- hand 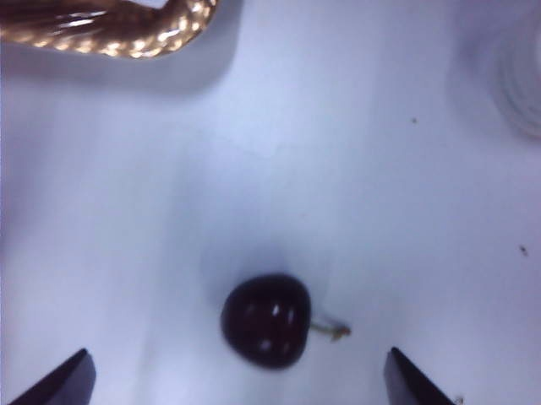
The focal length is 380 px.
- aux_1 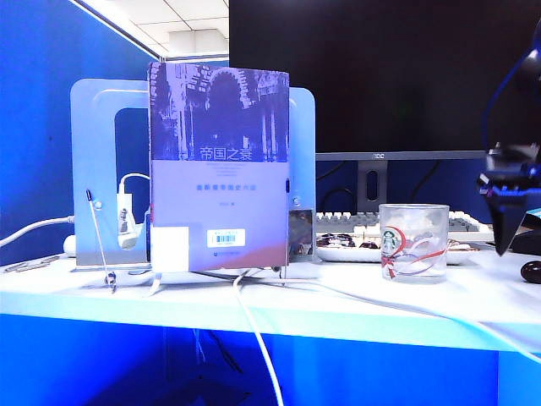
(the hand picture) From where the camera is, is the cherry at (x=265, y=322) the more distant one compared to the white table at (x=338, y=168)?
No
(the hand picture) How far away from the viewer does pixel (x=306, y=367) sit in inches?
The depth is 5.3 in.
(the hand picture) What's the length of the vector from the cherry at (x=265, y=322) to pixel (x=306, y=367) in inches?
About 1.3 in.
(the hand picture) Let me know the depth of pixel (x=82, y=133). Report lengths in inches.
Around 5.5 in.
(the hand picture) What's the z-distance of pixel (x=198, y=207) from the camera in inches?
That's 5.4 in.
